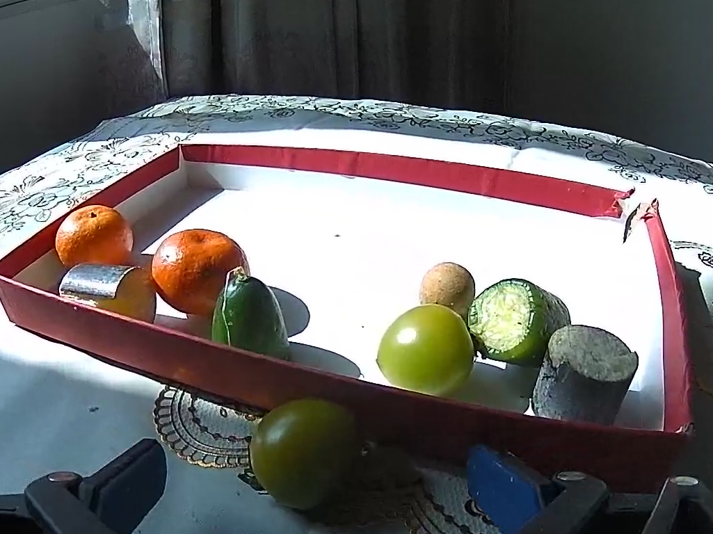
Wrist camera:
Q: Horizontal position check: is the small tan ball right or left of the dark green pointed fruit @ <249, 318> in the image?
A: right
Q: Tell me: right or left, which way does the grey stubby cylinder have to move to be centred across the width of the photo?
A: left
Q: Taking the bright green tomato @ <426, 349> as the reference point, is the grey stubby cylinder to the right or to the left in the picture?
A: right
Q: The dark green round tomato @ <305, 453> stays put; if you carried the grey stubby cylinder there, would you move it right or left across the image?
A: left
